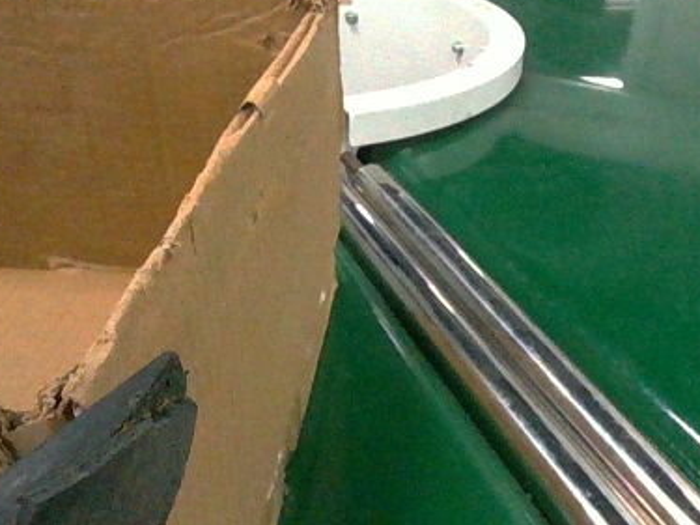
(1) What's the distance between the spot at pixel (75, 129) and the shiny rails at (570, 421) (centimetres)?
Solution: 32.5 centimetres
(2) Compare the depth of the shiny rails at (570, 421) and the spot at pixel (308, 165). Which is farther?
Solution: the shiny rails at (570, 421)
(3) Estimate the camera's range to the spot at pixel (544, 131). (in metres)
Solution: 0.742 metres
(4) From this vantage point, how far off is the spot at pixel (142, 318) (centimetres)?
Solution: 15.8 centimetres
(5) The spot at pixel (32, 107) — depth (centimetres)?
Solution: 43.7 centimetres
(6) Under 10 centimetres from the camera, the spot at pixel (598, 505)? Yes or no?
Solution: no
